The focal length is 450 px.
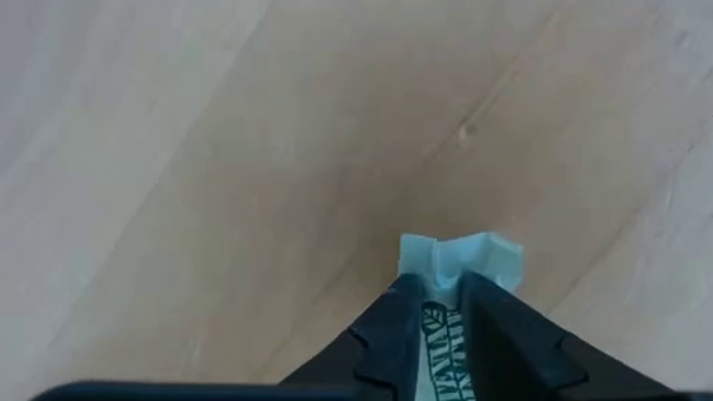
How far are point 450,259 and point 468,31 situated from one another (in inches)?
1.84

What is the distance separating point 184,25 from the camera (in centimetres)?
8.9

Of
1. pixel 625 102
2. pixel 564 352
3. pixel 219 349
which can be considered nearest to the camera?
pixel 564 352

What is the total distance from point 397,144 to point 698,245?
0.071 metres

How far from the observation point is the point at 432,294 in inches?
3.78

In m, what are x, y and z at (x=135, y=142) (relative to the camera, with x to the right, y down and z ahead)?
(-0.046, -0.012, 0.096)

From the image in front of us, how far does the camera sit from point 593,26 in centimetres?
8.4

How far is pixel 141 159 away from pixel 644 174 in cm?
10.7

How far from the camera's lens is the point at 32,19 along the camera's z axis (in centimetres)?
9.1

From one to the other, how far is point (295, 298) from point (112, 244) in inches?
1.68

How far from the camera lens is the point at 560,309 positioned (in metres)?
0.100

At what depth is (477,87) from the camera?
0.088 metres

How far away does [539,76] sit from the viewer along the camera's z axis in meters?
0.087

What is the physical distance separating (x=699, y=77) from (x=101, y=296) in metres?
0.138

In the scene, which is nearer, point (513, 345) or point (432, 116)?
point (513, 345)

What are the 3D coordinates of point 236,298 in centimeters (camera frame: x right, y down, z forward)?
(-2.8, 2.3, 10.4)

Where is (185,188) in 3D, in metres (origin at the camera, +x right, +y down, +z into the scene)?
(-0.037, -0.003, 0.098)

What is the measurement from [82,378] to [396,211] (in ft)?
0.293

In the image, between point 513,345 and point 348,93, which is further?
point 348,93

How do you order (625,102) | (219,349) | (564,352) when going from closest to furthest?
1. (564,352)
2. (625,102)
3. (219,349)

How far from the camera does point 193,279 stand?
0.341 ft

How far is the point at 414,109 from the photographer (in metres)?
0.090

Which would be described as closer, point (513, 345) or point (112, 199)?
point (513, 345)
